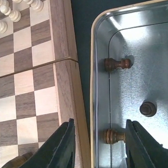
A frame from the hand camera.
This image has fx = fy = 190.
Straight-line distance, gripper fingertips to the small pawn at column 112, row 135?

I estimate 10.5 cm.

